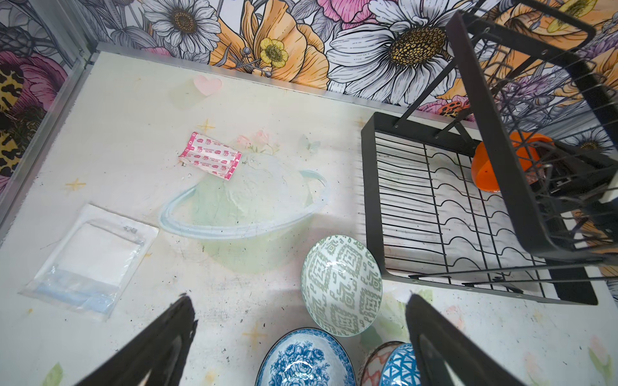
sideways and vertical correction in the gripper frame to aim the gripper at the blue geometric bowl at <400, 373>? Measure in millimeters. right: 111 mm, then down: 191 mm
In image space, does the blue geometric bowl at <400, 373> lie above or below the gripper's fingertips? below
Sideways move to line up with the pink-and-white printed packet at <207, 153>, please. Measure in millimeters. left: 156 mm
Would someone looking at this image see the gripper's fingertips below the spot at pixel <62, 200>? yes
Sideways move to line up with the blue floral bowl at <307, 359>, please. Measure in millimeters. right: 11 mm
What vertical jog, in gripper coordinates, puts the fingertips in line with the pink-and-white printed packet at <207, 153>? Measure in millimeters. down: 33 mm
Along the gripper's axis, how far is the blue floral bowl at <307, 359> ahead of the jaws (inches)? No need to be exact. approximately 4 in
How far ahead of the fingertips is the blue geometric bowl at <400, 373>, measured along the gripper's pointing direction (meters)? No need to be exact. approximately 0.06 m
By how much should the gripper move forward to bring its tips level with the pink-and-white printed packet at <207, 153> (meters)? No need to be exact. approximately 0.30 m
